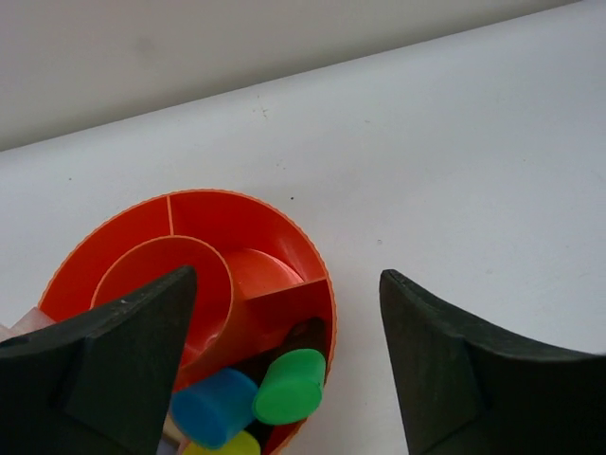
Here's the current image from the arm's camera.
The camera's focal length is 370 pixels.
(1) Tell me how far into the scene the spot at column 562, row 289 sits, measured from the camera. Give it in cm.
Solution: 26.9
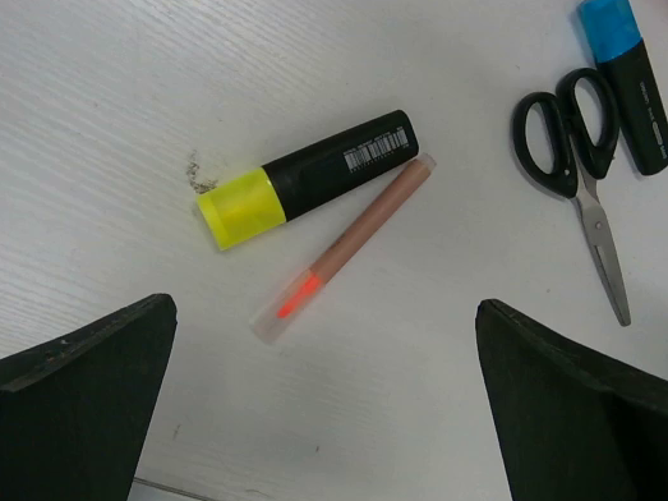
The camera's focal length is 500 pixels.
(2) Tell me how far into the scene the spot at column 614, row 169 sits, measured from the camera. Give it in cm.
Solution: 28.4
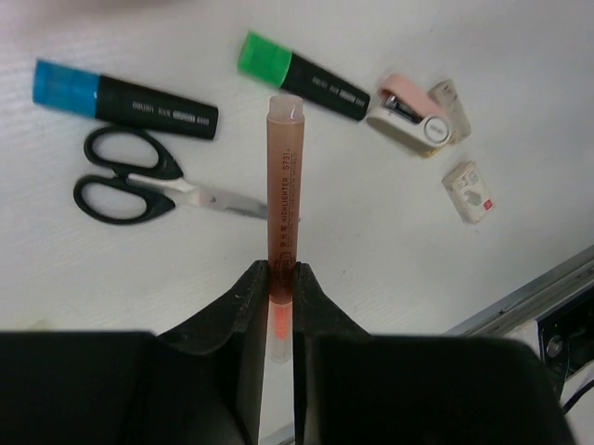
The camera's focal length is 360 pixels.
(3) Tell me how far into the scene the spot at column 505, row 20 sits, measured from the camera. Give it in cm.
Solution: 32.9
